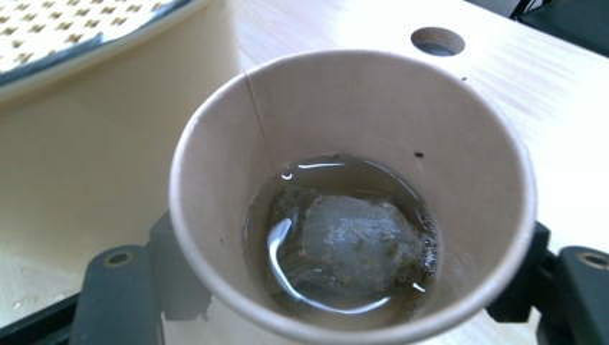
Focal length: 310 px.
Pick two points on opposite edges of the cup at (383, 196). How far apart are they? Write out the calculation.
True size ≈ 7.5 cm
Endpoints: (170, 196), (535, 196)
Apparent size = 535 - 170 = 365 px
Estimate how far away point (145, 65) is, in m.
0.086
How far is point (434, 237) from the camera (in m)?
0.103
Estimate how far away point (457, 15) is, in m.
0.320
